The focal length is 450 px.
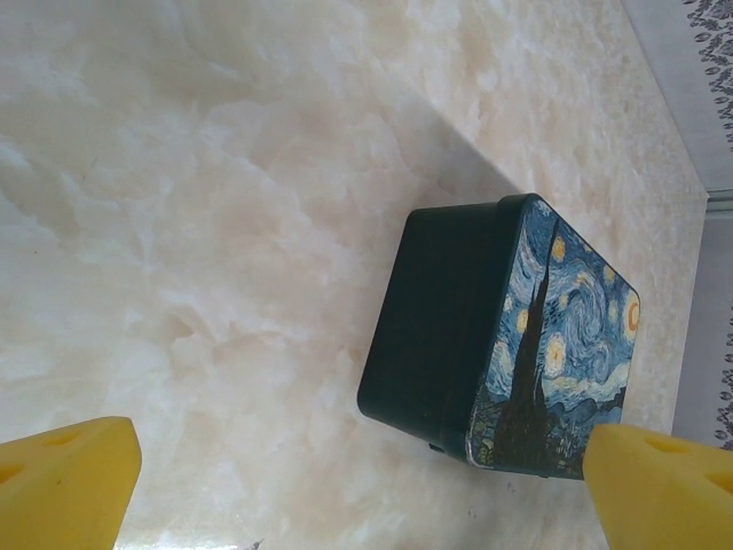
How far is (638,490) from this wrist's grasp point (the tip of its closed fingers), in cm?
5.1

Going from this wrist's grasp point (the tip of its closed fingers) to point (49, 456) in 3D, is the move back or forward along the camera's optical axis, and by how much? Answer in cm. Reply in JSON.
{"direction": "back", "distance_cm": 2.1}

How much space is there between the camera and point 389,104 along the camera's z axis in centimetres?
25.1

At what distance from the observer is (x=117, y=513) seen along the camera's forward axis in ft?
0.286

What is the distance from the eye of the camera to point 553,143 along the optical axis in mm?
378

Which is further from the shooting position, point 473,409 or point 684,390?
point 684,390

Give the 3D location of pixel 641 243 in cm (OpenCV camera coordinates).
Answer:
(33.6, -4.2, 53.1)

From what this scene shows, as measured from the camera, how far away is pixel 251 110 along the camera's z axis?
196mm

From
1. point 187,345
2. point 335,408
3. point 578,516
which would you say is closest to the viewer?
point 187,345

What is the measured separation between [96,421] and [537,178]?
13.92 inches

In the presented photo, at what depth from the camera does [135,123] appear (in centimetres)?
16.6

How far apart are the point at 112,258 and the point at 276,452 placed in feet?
0.373

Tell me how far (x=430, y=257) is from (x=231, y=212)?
10.4cm

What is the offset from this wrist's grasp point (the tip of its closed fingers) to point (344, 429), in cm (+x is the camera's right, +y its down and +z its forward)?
(-0.9, 4.6, 14.6)

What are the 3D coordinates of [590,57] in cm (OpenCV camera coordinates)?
(21.7, -20.7, 41.7)

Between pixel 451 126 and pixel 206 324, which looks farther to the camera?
pixel 451 126

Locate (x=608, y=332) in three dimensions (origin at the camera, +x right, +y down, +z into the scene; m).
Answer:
(0.155, 0.033, 0.277)

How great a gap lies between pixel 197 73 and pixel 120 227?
0.227 ft

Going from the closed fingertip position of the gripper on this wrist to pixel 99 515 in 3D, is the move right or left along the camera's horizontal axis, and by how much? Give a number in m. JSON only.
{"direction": "left", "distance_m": 0.048}

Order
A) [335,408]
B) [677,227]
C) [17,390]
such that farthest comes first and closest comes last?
[677,227]
[335,408]
[17,390]

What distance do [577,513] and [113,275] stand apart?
47.7 cm

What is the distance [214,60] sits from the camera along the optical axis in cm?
18.4

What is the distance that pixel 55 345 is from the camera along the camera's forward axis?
153 mm

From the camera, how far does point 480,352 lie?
0.195 metres

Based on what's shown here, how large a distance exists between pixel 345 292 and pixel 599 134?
34.9cm

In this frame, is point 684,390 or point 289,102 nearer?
point 289,102

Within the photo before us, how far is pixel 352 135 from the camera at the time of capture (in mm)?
234
